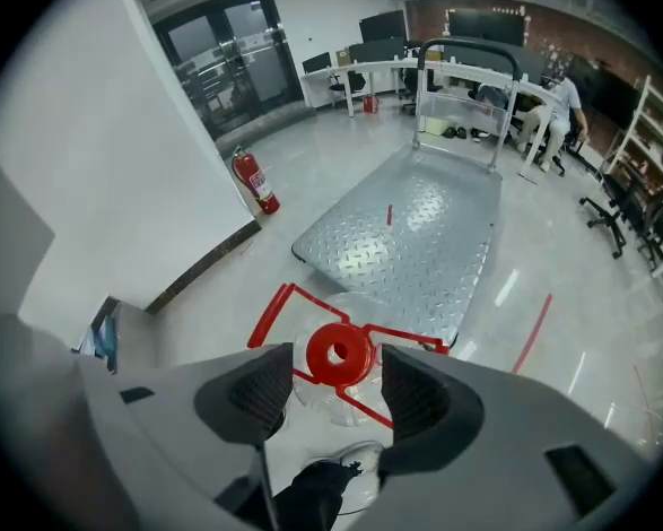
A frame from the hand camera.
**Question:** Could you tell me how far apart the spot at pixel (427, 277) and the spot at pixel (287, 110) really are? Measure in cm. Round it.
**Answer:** Straight line: 344cm.

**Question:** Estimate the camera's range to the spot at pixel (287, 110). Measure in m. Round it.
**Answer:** Somewhere near 2.29m.

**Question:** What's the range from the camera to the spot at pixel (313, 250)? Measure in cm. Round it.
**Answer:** Close to 61cm.

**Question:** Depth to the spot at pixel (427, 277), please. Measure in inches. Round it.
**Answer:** Close to 19in.

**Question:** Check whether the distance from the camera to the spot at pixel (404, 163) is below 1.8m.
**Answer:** Yes.

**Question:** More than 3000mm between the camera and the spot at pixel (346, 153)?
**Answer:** No.

